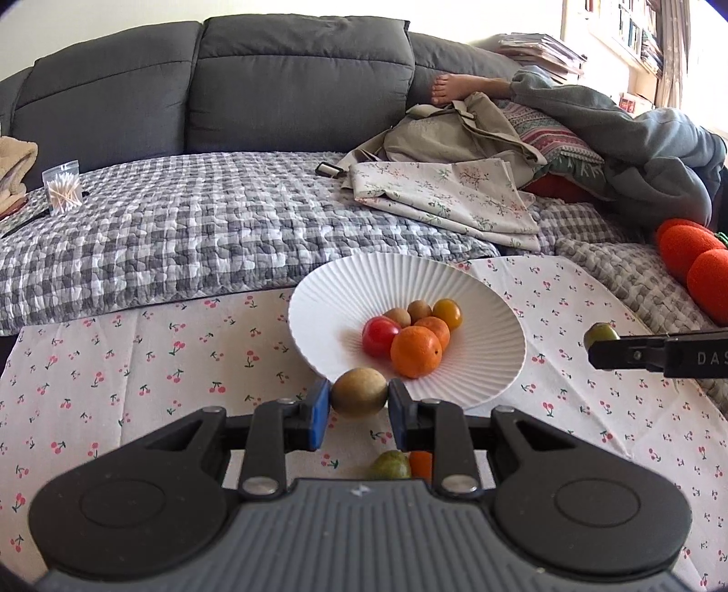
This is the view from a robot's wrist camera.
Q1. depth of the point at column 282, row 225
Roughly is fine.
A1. 39 cm

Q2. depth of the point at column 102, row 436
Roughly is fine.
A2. 20 cm

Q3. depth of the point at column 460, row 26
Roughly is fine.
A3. 90 cm

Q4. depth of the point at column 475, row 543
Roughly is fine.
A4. 4 cm

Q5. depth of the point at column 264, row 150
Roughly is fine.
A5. 73 cm

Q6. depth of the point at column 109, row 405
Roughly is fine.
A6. 22 cm

